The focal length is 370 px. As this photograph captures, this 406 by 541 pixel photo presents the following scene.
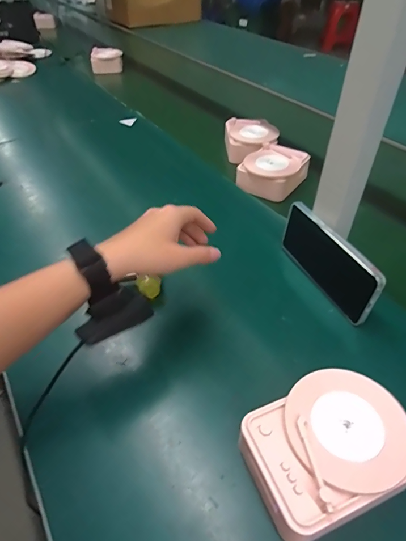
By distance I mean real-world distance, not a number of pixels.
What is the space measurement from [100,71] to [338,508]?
53.19 inches

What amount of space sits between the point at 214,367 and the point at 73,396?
0.180 metres

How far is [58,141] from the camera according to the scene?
4.938 feet

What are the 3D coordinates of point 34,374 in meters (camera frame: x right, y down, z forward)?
(-0.187, 0.115, 0.408)

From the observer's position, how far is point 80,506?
1.412ft

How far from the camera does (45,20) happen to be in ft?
5.642

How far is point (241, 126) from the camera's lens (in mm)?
801

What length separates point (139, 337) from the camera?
47.9cm

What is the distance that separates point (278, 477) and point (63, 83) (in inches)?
56.89

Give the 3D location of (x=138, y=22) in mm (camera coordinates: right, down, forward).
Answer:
(-299, -1152, 1708)

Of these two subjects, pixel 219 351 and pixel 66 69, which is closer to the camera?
pixel 219 351

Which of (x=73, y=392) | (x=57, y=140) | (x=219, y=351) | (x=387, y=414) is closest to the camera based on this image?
(x=387, y=414)

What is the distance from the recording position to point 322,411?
322mm

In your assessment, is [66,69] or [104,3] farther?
[104,3]

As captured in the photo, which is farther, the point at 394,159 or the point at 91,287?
the point at 394,159

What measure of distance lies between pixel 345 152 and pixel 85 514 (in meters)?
0.507

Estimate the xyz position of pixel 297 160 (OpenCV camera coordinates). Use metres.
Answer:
(0.172, -0.201, 0.669)

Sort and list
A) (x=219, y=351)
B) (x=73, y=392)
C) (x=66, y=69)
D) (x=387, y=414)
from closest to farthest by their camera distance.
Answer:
1. (x=387, y=414)
2. (x=73, y=392)
3. (x=219, y=351)
4. (x=66, y=69)

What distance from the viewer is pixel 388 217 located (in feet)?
2.908

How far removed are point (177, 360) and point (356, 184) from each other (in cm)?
31.2

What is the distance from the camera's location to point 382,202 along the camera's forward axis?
0.884m

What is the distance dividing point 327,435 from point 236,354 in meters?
0.202

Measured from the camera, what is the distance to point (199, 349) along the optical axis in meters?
0.502
